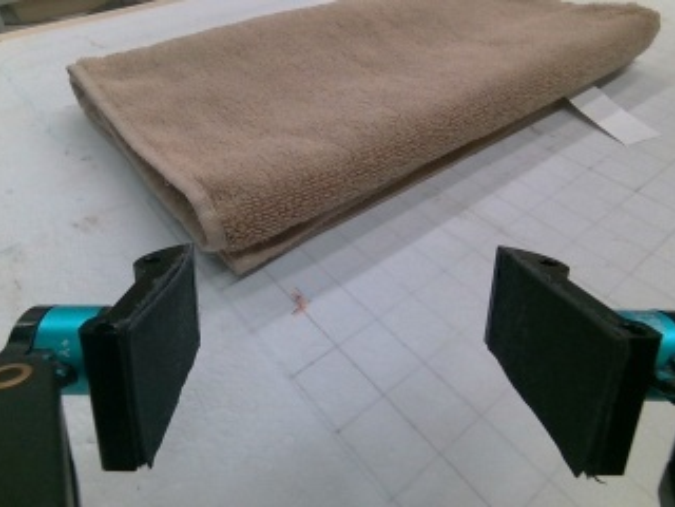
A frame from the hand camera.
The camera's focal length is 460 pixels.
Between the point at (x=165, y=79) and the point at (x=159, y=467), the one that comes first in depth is the point at (x=159, y=467).
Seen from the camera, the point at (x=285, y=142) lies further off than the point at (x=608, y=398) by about 5 in.
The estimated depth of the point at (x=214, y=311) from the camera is 7 in.
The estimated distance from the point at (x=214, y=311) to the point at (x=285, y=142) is 3 in.
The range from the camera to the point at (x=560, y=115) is 12 in.
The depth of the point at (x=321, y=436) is 6 in.
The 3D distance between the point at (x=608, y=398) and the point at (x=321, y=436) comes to 4 in.
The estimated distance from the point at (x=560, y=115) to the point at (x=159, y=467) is 11 in.
